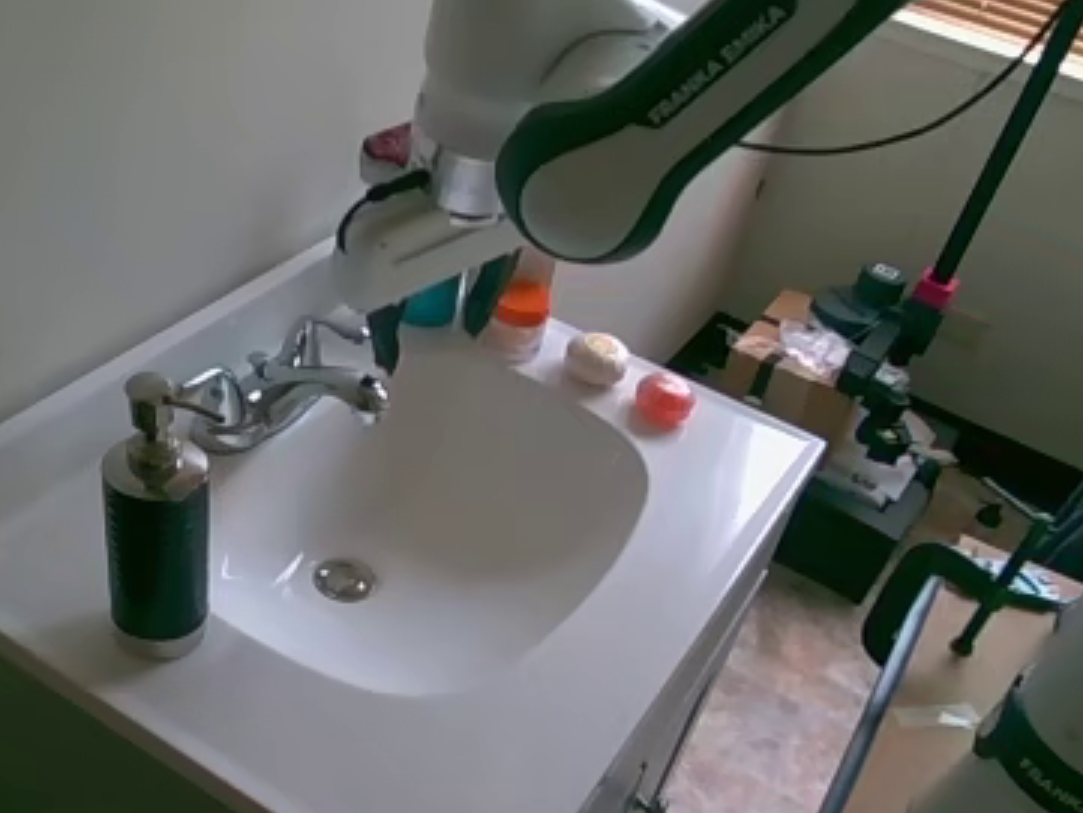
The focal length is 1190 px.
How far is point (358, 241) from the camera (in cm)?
79.2
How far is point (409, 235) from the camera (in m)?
0.800
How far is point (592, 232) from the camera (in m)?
0.661
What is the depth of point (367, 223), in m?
0.786
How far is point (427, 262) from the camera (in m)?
0.838
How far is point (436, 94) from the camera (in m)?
0.744
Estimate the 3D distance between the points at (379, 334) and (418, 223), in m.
0.127
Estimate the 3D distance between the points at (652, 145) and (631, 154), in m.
0.012
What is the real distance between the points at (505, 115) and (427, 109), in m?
0.055
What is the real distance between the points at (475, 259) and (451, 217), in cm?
6.3
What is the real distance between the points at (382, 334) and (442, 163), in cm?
16.5
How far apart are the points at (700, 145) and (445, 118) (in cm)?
19.4
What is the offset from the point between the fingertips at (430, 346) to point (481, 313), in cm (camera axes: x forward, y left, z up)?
-1.0, -4.1, 2.5
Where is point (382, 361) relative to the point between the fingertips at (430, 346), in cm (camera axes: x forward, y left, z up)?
-2.9, 3.8, -1.7
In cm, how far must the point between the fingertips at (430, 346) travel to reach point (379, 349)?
5.6
